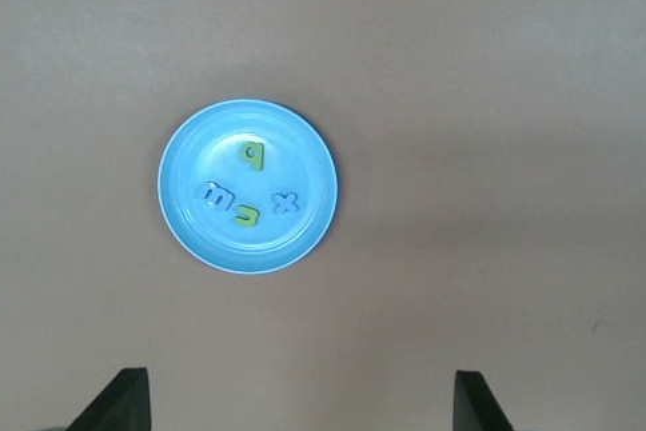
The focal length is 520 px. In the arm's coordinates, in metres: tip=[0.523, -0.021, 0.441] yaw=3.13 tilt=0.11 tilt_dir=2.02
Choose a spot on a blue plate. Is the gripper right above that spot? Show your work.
Blue plate: at (247, 184)
Going straight down, the gripper lands at: (306, 188)
Offset right in the picture ≈ -0.067 m
Offset up in the picture ≈ 0.005 m
Picture right, in the arm's axes = (cos(yaw), sin(yaw)) = (cos(3.13), sin(3.13)) = (-1.000, 0.012)
Picture up, in the arm's axes = (-sin(yaw), cos(yaw)) = (-0.012, -1.000)
Move = offset right * picture right + offset up * picture up = -0.067 * (-1.000, 0.012) + 0.005 * (-0.012, -1.000) = (0.067, -0.006) m
New position = tip + move = (0.523, -0.021) + (0.067, -0.006) = (0.590, -0.027) m
Length of the move = sqrt(0.067^2 + (-0.006)^2) = 0.067 m
Lined up (within 0.02 m)? 0.067 >= 0.02, so no
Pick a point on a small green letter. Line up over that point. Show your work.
Small green letter: at (251, 151)
Going straight down, the gripper lands at: (306, 188)
Offset right in the picture ≈ -0.061 m
Offset up in the picture ≈ 0.043 m
Picture right, in the arm's axes = (cos(yaw), sin(yaw)) = (cos(3.13), sin(3.13)) = (-1.000, 0.012)
Picture up, in the arm's axes = (-sin(yaw), cos(yaw)) = (-0.012, -1.000)
Move = offset right * picture right + offset up * picture up = -0.061 * (-1.000, 0.012) + 0.043 * (-0.012, -1.000) = (0.060, -0.044) m
New position = tip + move = (0.523, -0.021) + (0.060, -0.044) = (0.583, -0.065) m
Length of the move = sqrt(0.060^2 + (-0.044)^2) = 0.074 m
Lined up before moving (within 0.02 m)? 0.074 >= 0.02, so no
